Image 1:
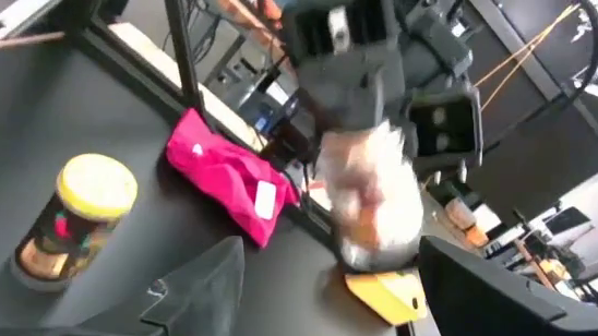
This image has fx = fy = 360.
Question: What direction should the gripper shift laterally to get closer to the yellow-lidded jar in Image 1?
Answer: left

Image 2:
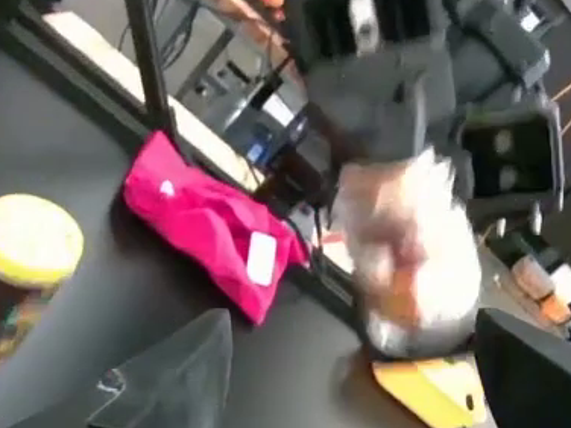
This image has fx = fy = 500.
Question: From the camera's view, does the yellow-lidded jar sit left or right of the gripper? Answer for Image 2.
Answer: left

